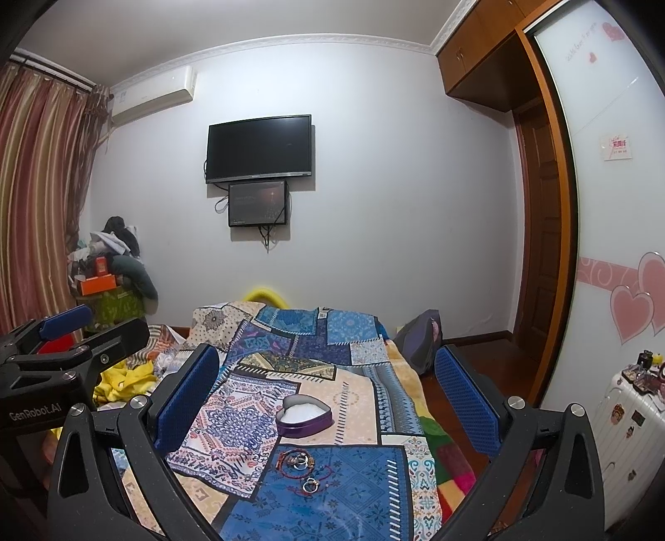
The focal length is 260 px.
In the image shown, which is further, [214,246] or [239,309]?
[214,246]

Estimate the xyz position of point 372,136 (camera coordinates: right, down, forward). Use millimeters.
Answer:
(332, -952, 1558)

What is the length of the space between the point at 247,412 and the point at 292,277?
4.280 feet

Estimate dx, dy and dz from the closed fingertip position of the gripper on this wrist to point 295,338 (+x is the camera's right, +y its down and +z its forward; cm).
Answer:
(-11.3, 20.4, 84.1)

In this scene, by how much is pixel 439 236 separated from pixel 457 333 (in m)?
0.807

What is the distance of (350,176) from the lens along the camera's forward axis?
1607 millimetres

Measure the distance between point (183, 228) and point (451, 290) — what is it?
2.028 meters

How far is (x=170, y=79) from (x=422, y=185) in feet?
6.890

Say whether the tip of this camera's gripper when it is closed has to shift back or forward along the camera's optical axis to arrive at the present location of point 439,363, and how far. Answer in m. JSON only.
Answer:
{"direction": "back", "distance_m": 0.025}

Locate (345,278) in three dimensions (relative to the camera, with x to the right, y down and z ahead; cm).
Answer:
(14.1, 2.0, 172.4)

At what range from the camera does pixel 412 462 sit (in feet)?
0.953

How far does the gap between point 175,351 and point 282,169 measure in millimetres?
1221

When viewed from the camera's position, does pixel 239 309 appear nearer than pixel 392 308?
Yes

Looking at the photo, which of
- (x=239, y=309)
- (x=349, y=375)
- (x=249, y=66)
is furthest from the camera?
(x=249, y=66)

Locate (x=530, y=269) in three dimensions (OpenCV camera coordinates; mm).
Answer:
(1640, -53, 1555)

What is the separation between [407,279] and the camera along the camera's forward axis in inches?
68.33

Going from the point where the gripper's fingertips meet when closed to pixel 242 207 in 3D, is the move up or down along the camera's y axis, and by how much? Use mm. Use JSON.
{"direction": "up", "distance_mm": 471}

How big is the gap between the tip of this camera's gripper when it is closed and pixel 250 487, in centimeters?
30.4

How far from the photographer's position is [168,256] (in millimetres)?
1667

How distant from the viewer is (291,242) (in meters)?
1.677

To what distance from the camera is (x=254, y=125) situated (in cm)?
146.2

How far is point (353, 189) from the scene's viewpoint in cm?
162.1

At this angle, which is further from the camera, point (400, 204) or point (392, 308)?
point (392, 308)

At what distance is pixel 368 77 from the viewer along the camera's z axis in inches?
57.87

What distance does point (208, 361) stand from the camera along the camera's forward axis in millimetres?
94

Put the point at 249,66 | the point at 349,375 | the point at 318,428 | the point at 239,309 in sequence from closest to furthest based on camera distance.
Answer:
the point at 318,428
the point at 349,375
the point at 239,309
the point at 249,66

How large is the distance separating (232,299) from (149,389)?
3.858 ft
